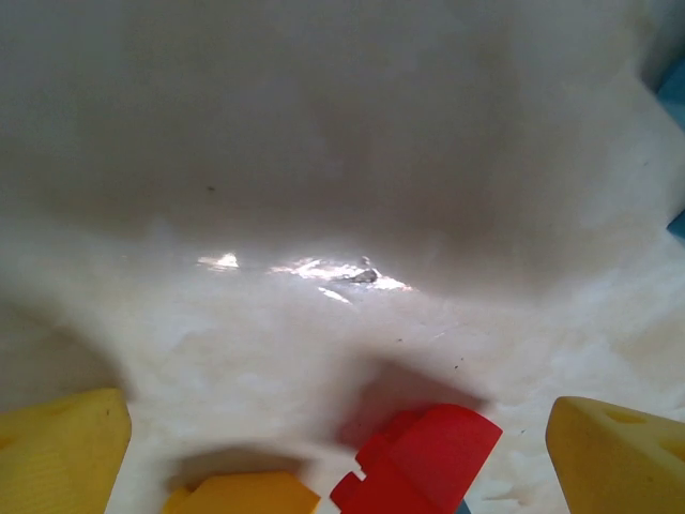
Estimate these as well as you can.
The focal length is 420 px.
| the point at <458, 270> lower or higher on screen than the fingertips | higher |
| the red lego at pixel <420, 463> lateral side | right |
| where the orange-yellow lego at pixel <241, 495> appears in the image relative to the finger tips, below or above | below |
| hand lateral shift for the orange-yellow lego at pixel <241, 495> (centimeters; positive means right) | -2.7 |
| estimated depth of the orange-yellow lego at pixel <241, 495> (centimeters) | 11.5 |
